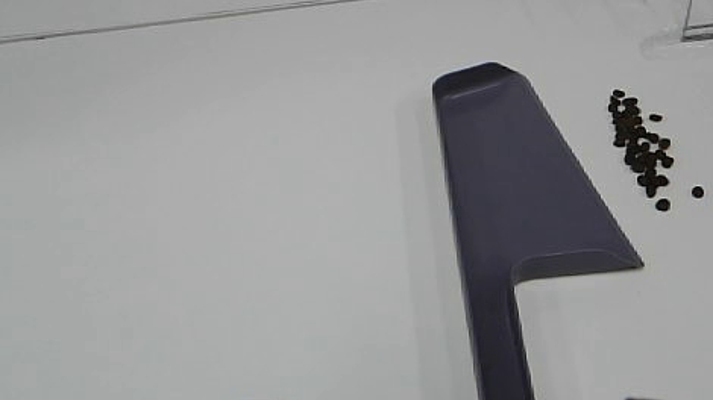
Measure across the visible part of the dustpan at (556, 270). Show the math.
True span ≈ 11.6 cm
Edge pixels: (461, 285), (639, 258)
Apparent span = √((639 − 461)² + (285 − 258)²) = 180 px
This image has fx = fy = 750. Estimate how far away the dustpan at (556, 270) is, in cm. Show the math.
Distance = focal length × true span / apparent span = 750 × 11.6 / 180 = 48.3 cm
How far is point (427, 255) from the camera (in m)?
0.485
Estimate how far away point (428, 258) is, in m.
0.483
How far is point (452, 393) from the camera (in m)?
0.417
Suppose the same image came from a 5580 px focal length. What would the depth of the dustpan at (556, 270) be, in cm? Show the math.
Distance = focal length × true span / apparent span = 5580 × 11.6 / 180 = 359.6 cm
